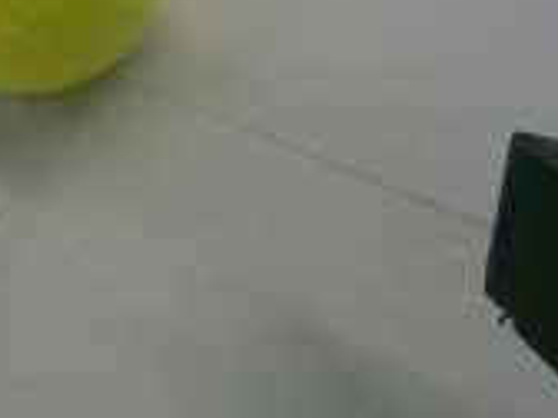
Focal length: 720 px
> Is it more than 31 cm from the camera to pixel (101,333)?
no
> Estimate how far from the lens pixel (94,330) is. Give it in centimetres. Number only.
14.0
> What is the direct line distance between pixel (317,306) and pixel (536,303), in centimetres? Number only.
5.2
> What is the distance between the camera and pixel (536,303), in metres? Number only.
0.099
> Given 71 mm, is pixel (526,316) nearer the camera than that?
no
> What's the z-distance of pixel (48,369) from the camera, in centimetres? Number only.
13.5
